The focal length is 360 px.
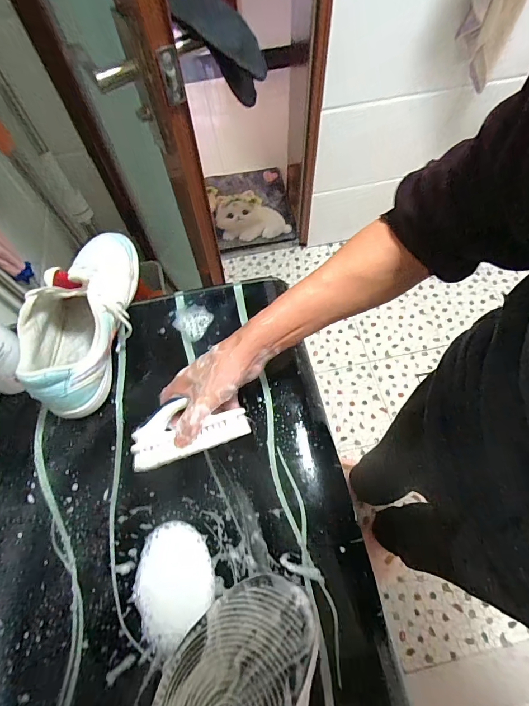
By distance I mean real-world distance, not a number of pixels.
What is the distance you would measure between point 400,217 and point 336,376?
1.002 m

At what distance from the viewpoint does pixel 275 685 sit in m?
0.268

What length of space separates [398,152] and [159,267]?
95.4 cm

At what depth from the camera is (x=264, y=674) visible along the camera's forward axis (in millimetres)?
275

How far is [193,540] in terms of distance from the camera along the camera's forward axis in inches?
20.53

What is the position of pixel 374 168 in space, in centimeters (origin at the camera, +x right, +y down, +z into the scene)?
(40.8, -68.2, 132.0)

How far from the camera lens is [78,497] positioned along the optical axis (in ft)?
1.552

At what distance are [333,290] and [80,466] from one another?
39.7 centimetres

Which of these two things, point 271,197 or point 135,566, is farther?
point 271,197

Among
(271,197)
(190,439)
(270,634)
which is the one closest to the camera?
(270,634)

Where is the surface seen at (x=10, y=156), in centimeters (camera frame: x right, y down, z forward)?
(-46.1, -35.6, 65.4)

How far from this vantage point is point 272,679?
0.271 metres

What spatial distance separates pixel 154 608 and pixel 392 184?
1.429 metres

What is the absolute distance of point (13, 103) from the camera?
2.455 feet

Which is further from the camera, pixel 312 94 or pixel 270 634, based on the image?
pixel 312 94

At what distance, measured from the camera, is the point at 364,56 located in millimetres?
956

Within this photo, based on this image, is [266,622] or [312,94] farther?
[312,94]

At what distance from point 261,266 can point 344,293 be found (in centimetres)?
119.8

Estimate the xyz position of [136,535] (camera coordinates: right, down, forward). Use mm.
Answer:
(-183, 262, 513)

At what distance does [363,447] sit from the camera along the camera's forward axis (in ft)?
3.997

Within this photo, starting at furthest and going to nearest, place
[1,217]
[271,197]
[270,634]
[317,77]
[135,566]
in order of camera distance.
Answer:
1. [271,197]
2. [317,77]
3. [1,217]
4. [135,566]
5. [270,634]

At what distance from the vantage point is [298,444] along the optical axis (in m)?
0.453

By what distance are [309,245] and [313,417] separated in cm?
121.5
